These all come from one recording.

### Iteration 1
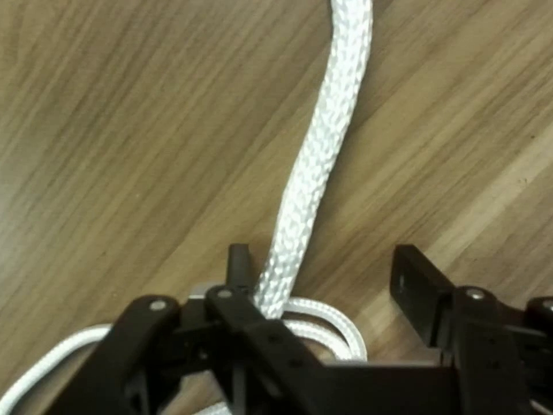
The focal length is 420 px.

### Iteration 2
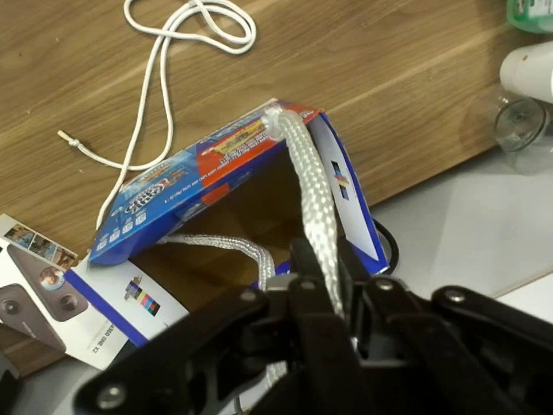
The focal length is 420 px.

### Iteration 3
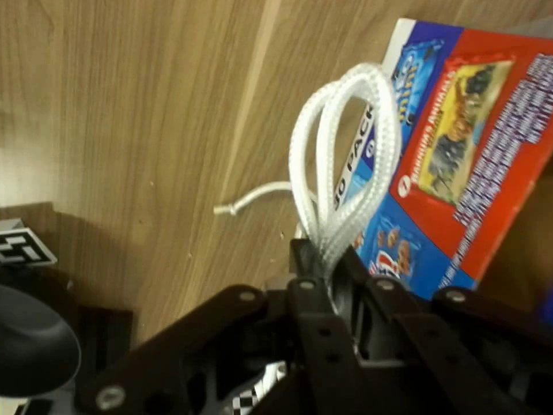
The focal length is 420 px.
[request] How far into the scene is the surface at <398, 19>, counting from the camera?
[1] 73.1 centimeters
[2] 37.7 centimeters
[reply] [2]
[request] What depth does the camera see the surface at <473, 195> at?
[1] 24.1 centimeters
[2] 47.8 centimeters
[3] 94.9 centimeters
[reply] [1]
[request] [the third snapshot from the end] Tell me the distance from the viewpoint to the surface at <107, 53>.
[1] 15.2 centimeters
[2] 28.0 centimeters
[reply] [1]
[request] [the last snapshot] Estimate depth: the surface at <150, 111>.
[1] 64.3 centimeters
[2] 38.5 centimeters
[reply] [2]
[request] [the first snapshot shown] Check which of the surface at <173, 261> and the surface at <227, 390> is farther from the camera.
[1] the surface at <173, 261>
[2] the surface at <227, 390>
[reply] [1]
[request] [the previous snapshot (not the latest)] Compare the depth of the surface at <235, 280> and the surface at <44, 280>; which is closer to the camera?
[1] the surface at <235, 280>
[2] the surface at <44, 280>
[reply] [2]
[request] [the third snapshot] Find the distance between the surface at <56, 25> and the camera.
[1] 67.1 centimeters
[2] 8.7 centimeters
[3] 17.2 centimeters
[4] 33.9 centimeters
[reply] [4]
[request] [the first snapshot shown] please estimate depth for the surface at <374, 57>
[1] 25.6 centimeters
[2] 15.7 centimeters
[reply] [2]
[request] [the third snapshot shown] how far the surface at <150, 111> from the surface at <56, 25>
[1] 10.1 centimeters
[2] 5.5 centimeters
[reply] [1]
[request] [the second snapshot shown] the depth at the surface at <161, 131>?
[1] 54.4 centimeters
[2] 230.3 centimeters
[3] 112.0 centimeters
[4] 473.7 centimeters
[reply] [1]
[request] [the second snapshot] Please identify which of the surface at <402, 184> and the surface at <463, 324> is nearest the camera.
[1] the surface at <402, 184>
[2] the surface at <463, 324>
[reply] [2]
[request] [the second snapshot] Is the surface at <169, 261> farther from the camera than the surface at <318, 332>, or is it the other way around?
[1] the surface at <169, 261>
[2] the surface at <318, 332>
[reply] [1]
